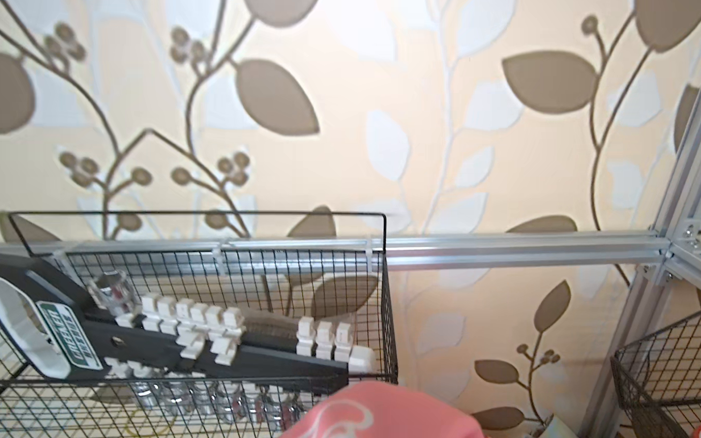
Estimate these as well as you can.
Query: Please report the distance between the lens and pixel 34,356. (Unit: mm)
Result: Roughly 346 millimetres.
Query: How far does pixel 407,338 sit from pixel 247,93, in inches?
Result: 13.5 inches
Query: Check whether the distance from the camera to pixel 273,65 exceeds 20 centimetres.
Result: Yes
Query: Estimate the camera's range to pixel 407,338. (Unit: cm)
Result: Approximately 47.3 centimetres.
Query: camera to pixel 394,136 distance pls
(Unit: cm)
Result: Depth: 37.3 centimetres.
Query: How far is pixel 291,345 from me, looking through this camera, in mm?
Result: Pixel 291,345 sits about 282 millimetres away.
